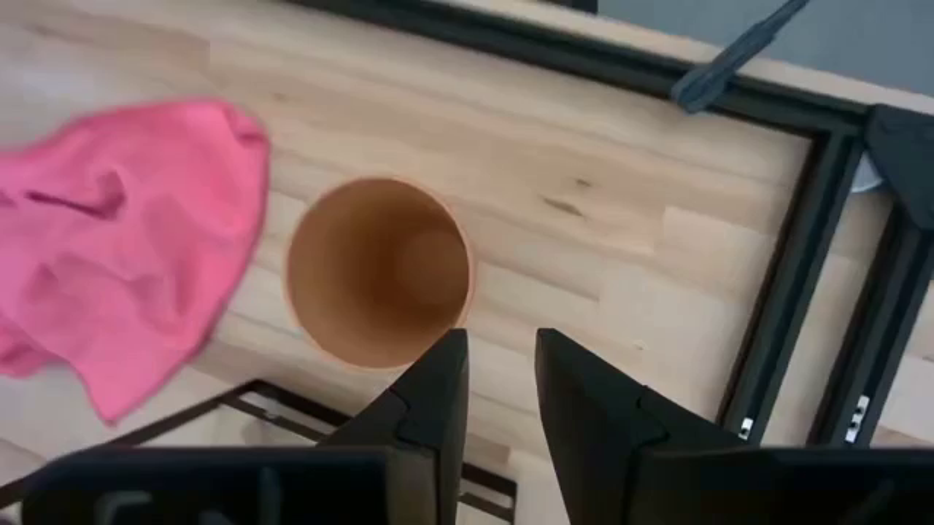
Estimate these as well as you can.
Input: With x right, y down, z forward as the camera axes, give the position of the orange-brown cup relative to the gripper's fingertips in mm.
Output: [-63, -25, 196]
